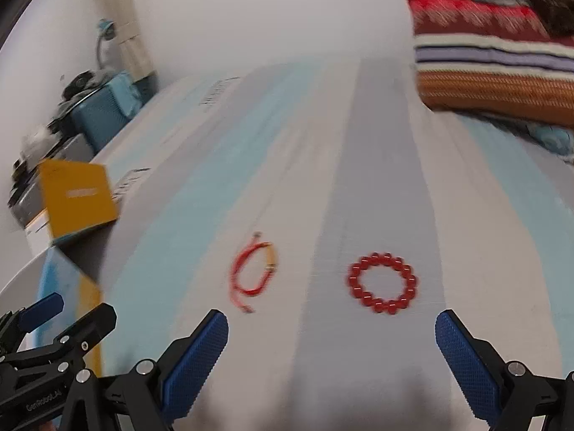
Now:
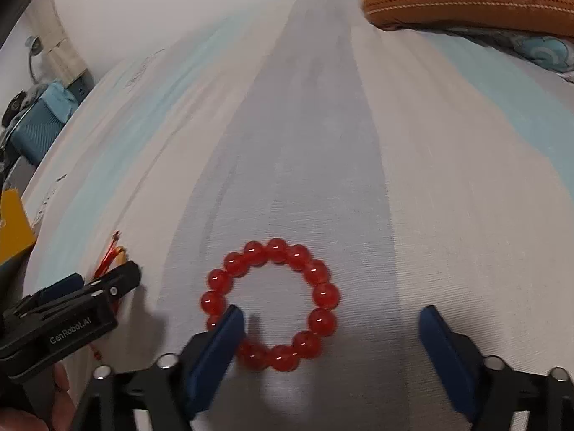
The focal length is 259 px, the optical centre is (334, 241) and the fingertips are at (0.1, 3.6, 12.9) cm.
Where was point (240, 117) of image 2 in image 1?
[341, 173]
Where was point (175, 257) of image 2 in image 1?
[320, 255]
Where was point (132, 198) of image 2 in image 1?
[263, 211]
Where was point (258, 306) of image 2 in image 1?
[377, 284]
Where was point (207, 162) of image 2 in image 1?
[327, 201]
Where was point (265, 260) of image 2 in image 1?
[379, 263]
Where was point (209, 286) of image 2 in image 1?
[351, 271]
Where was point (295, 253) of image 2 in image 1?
[397, 261]
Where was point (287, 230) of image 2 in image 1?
[389, 250]
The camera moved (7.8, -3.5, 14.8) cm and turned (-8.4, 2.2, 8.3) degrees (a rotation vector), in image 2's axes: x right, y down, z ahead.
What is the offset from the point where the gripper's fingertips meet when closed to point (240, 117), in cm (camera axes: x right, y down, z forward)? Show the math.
In image 1: (341, 173)
Lens distortion: too large to triangulate
Estimated depth ≈ 23.8 cm
Right of the camera ≈ -10.1 cm
Down from the camera ≈ -13.2 cm
Offset = (right, down, depth) - fingertips = (-10.1, -13.2, 23.8) - (0.1, 3.6, 12.9) = (-10.2, -16.8, 10.9) cm
Would closing now pinch that exact spot? no
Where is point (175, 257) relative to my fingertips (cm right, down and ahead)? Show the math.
In image 1: (320, 255)
Lens distortion: too large to triangulate
Estimated depth ≈ 15.0 cm
Right of the camera ≈ -10.8 cm
Down from the camera ≈ 1.0 cm
Offset = (right, down, depth) - fingertips = (-10.8, 1.0, 15.0) - (0.1, 3.6, 12.9) = (-10.9, -2.6, 2.1) cm
Would closing now pinch that exact spot? no
